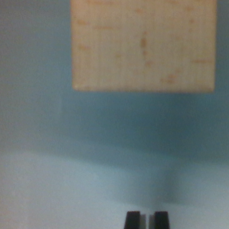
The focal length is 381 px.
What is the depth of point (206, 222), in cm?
16.0
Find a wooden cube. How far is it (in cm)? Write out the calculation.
Pixel: (144, 17)
Edge pixels: (71, 17), (216, 17)
Apparent size = 216 − 71 = 145 px
True size ≈ 4.3 cm
Distance from the camera = focal length × true size / apparent size = 381 × 4.3 / 145 = 11.3 cm
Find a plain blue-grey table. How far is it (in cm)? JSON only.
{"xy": [2, 127], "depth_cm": 16.0}
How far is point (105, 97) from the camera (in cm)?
15.8
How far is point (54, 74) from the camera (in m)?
0.16
